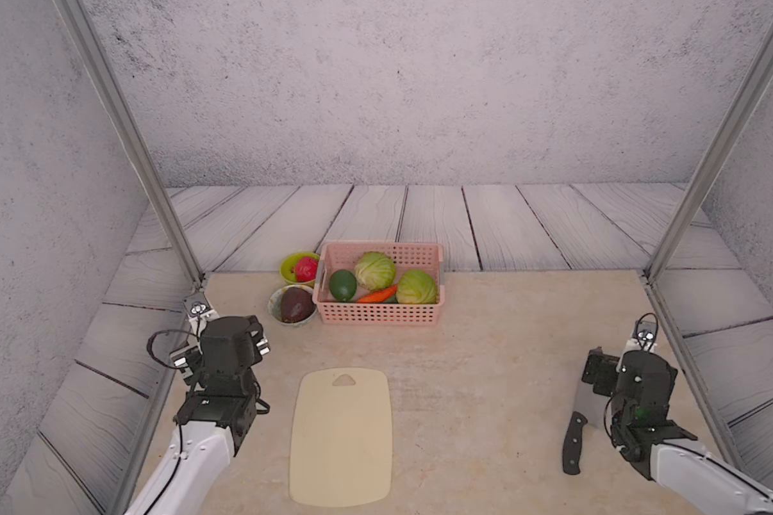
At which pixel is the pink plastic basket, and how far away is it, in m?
(372, 284), 1.148 m
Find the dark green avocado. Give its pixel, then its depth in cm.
(341, 283), 116.8 cm
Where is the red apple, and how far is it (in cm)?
(306, 268), 116.5 cm
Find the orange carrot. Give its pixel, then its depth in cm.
(379, 295), 117.4 cm
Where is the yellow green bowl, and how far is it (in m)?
(288, 270), 1.201 m
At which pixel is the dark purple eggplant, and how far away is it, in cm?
(297, 306), 108.2 cm
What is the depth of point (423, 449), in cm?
93.1
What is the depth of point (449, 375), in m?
1.04
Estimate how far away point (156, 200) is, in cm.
106.7
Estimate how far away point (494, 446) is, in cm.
93.5
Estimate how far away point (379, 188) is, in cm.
108.5
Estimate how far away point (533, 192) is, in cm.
109.1
